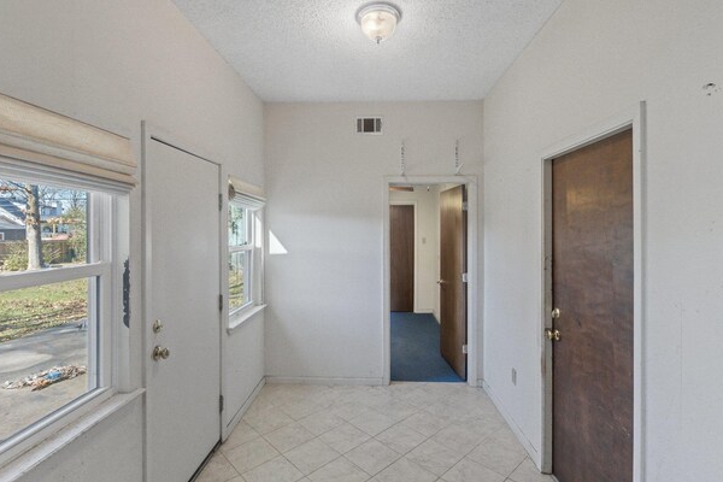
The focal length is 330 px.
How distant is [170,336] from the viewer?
1.77 m

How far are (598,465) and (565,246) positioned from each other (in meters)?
1.08

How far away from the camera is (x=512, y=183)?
245 cm

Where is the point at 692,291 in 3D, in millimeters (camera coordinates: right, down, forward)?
(1058, 159, 1033)

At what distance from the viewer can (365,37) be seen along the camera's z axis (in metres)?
2.09

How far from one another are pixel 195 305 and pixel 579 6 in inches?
103

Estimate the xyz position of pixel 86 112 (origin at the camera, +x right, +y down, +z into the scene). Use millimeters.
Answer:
(-1031, -482, 1255)

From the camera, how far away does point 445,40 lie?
2.11m

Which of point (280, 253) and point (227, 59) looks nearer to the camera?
point (227, 59)

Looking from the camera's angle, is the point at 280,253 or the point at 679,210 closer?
the point at 679,210

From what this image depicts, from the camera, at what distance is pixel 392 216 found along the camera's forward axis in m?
5.90

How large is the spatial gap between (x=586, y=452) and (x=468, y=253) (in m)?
1.76

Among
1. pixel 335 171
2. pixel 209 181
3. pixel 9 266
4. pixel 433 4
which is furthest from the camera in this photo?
pixel 335 171

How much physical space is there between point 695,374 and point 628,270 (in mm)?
453

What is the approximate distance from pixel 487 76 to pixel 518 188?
0.98 metres

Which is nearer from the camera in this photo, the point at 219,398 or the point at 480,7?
the point at 480,7

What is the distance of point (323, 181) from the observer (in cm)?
316

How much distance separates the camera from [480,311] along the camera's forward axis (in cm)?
308

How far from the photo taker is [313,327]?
3.20 meters

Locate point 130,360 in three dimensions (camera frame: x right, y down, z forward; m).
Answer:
(-1.02, 0.53, 1.49)

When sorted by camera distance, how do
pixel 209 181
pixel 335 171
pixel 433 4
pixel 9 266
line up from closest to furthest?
1. pixel 9 266
2. pixel 433 4
3. pixel 209 181
4. pixel 335 171

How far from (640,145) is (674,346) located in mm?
726

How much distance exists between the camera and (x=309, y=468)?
2065 millimetres
